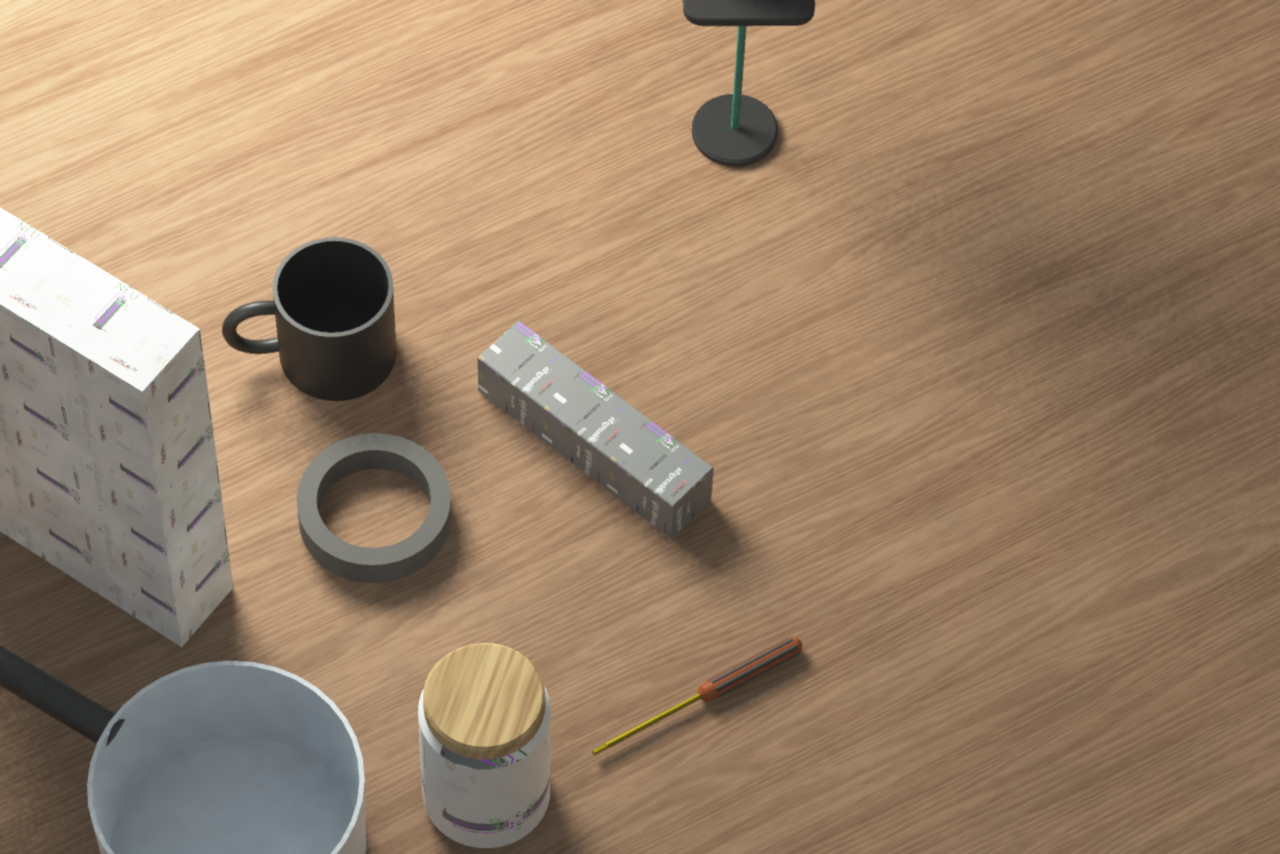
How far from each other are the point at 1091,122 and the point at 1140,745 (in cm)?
50.2

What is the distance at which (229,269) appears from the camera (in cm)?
274.9

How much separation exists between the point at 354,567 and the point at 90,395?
0.290m

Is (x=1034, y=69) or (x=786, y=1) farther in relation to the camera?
(x=1034, y=69)

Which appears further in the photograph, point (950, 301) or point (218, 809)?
point (950, 301)

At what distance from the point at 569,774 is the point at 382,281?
37.1 cm

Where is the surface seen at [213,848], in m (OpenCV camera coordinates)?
(-0.270, 0.267, 2.507)

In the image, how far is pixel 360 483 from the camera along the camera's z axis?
2.658 meters

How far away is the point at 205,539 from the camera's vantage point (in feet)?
8.293

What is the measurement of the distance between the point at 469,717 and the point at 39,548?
0.366m

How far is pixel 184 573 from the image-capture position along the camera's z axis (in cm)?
252.7

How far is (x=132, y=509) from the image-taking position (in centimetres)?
246.6

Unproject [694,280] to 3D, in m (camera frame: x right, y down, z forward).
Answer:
(0.038, -0.102, 2.752)

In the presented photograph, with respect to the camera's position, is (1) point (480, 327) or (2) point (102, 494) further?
(1) point (480, 327)

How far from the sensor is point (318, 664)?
2.584 metres

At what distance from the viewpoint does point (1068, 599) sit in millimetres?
2623

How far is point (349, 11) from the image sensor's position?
287.2 cm
